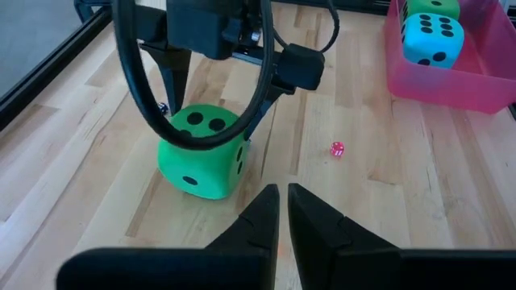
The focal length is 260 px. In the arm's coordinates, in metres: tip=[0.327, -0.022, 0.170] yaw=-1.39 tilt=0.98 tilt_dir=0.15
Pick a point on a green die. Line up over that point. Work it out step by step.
Green die: at (203, 172)
Spot straight below the gripper: (264, 276)
Error right in the picture ~ -0.060 m
Error up in the picture ~ 0.078 m
Picture right, in the arm's axes = (cos(yaw), sin(yaw)) = (cos(-1.39), sin(-1.39)) = (0.180, -0.984)
Picture up, in the arm's axes = (-sin(yaw), cos(yaw)) = (0.984, 0.180)
Move = error right * picture right + error up * picture up = -0.060 * (0.180, -0.984) + 0.078 * (0.984, 0.180) = (0.066, 0.073) m
New position = tip + move = (0.327, -0.022) + (0.066, 0.073) = (0.393, 0.051) m
Length of the move = sqrt(0.066**2 + 0.073**2) = 0.098 m
Already lined up (within 0.02 m)? 0.098 >= 0.02, so no
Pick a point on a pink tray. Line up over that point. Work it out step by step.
Pink tray: at (473, 87)
Spot straight below the gripper: (264, 276)
Error right in the picture ~ 0.299 m
Error up in the picture ~ 0.237 m
Picture right, in the arm's axes = (cos(yaw), sin(yaw)) = (cos(-1.39), sin(-1.39)) = (0.180, -0.984)
Picture up, in the arm's axes = (-sin(yaw), cos(yaw)) = (0.984, 0.180)
Move = error right * picture right + error up * picture up = 0.299 * (0.180, -0.984) + 0.237 * (0.984, 0.180) = (0.287, -0.252) m
New position = tip + move = (0.327, -0.022) + (0.287, -0.252) = (0.614, -0.274) m
Length of the move = sqrt(0.287**2 + (-0.252)**2) = 0.382 m
Already lined up (within 0.02 m)? 0.382 >= 0.02, so no
